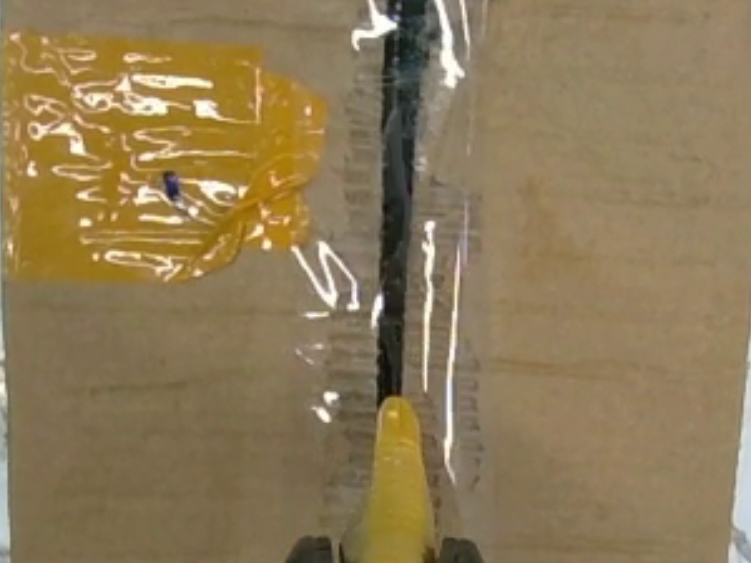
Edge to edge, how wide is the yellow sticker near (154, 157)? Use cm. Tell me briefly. About 6.1 centimeters, judging by the image.
